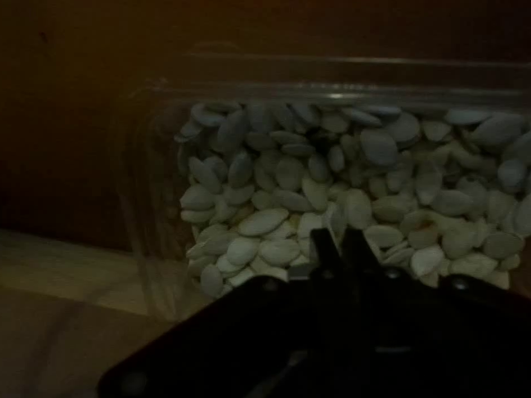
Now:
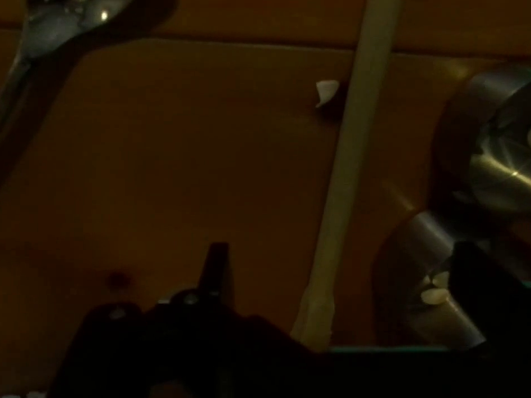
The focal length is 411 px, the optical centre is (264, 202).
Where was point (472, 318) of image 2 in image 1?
on the gripper
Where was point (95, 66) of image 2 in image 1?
out of view
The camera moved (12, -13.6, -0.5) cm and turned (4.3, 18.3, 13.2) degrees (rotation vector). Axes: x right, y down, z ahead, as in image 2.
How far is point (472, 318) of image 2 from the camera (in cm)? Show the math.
In image 1: it moves with the camera, so can't triangulate
Estimated depth ~ 14.4 cm
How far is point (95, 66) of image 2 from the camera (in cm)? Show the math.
In image 1: out of view, so can't triangulate
Estimated depth ~ 14.2 cm
